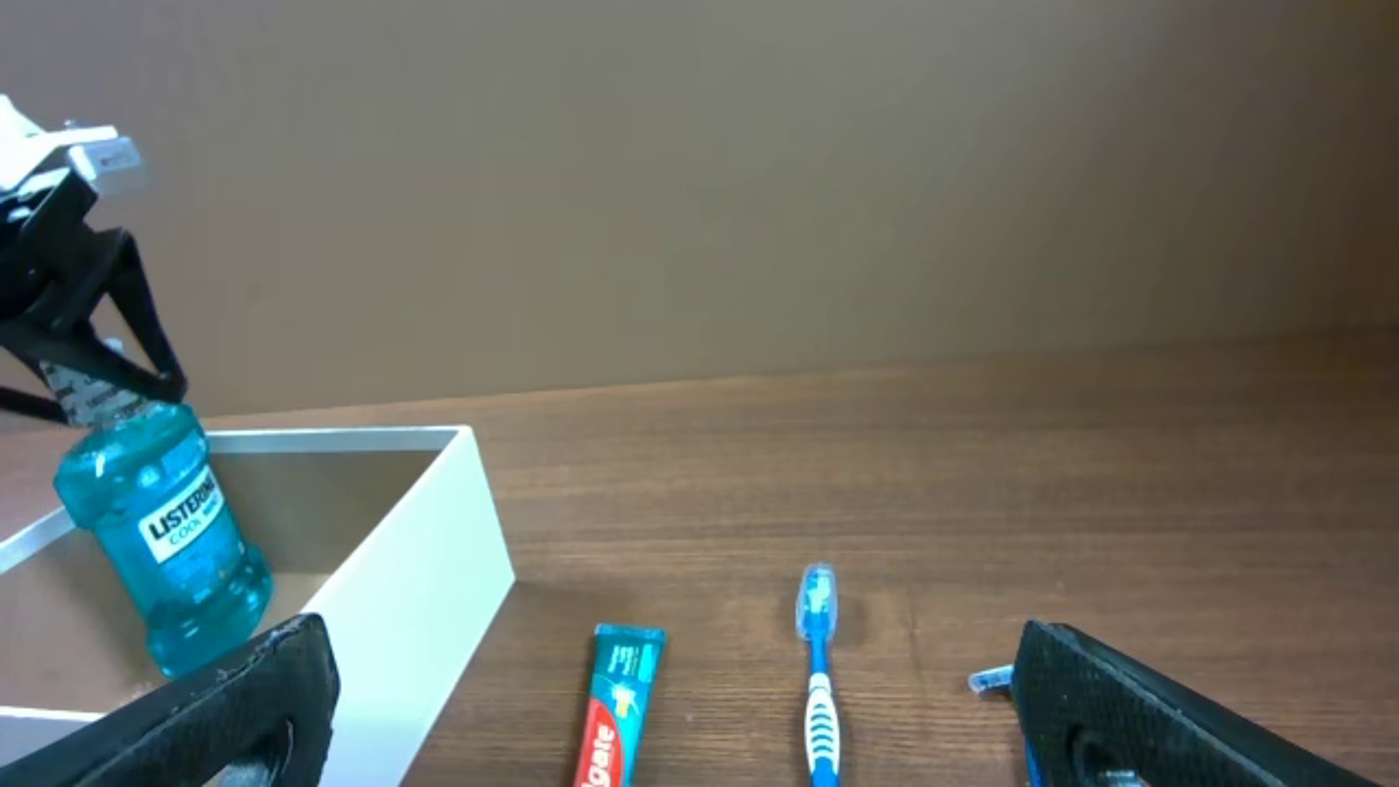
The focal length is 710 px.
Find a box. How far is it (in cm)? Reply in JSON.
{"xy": [361, 503], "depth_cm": 38.7}
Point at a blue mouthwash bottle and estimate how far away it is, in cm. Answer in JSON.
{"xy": [134, 482], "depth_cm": 31.7}
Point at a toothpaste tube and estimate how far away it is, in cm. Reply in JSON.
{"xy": [628, 645], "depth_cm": 33.6}
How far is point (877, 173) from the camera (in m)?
0.542
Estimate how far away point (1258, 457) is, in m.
0.429
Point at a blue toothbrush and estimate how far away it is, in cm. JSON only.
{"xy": [818, 580], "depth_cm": 34.4}
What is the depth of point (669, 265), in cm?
58.7
